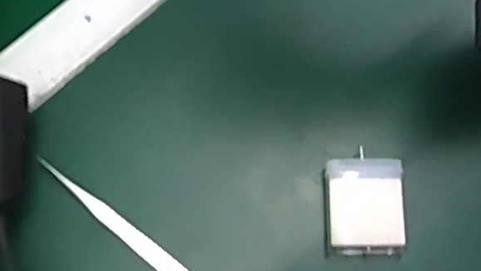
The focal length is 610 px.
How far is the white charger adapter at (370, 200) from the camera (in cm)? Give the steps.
Edges: (362, 145), (362, 255)
Physical span ≈ 6.0 cm
Span in the image = 255 - 145 = 110 px
Depth = focal length · physical span / span in the image = 610 · 6.0 / 110 = 33.3 cm
